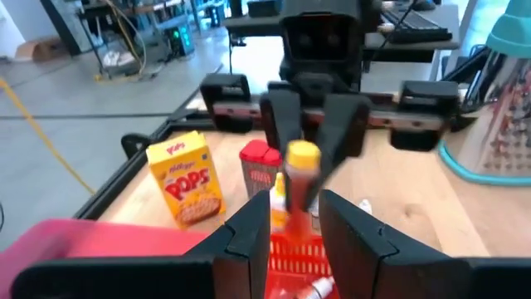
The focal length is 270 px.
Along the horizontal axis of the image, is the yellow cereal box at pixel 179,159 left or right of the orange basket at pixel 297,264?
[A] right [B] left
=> B
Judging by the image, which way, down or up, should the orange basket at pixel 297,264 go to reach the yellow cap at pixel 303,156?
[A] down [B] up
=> B
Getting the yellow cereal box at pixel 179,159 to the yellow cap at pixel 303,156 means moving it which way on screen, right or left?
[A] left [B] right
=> B
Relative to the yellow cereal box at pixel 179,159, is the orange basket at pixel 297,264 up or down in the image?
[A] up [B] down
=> B
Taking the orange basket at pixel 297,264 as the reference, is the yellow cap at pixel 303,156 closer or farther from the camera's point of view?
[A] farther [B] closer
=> B
